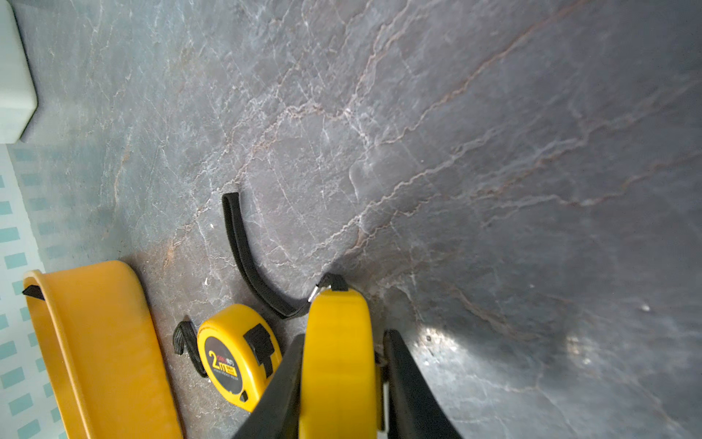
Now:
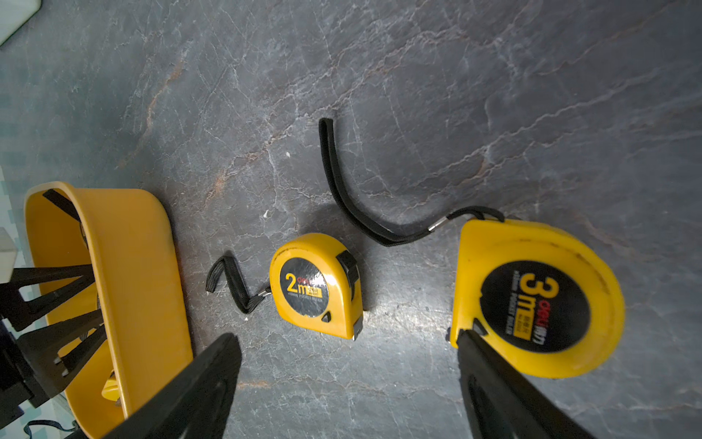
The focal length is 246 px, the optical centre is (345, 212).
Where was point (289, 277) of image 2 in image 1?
[211, 354]
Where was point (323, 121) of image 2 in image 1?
[225, 196]
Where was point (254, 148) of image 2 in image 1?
[188, 220]
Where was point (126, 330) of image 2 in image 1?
[99, 403]
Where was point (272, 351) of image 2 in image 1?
[233, 413]
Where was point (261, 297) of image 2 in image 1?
hidden
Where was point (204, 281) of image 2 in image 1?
[173, 344]
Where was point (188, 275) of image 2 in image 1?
[163, 337]
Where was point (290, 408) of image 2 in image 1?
out of view
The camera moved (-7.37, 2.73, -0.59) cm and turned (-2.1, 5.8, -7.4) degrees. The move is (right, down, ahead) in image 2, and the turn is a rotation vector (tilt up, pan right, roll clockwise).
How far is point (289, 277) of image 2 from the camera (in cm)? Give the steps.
In image 1: (211, 354)
Lens distortion: small, but non-square pixels can throw off triangulation
Estimated depth ≈ 15.3 cm
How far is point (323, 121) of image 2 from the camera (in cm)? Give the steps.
In image 1: (225, 196)
Lens distortion: small
Corrected for the turn = (225, 196) rotated by (2.1, -5.8, 7.4) degrees = (196, 168)
Shift in x = 196 − 323 = -127 px
Pixels from centre = 196 − 345 = -149 px
Depth = (focal length × move right − pixels from centre × move ahead) ÷ shift = (246 × (-7.37) − (-149) × (-0.59)) ÷ (-127) = (-1813.02 − 87.91) ÷ (-127) = -1900.93 ÷ (-127) = 15.0 cm
